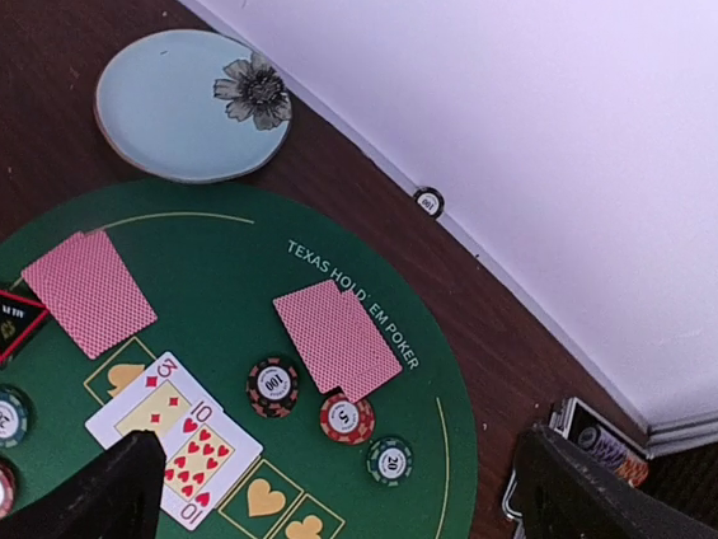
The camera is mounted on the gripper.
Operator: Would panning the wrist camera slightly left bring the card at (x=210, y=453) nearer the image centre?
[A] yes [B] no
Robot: A
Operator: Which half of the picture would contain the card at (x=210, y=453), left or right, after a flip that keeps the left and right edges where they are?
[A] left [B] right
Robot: A
